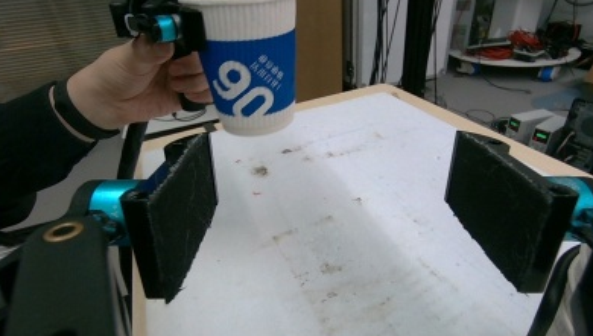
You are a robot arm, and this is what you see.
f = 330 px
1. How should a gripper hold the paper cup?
Grip it gently around its sides and keep it upright, since squeezing too hard could crush the paper.
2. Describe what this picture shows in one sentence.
A hand at the left holds a blue and white paper cup near a white, stained tabletop, with two black gripper pads in the foreground and cables and equipment in the background.
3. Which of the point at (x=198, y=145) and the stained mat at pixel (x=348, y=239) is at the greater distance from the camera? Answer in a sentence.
Between the point at (x=198, y=145) and the stained mat at pixel (x=348, y=239), the one lying at greater depth is the stained mat at pixel (x=348, y=239).
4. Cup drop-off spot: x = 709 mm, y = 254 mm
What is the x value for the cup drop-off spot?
The x value for the cup drop-off spot is 709 mm.
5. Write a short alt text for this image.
A person's hand and a paper cup above a marked white work surface, seen between two black gripper pads.
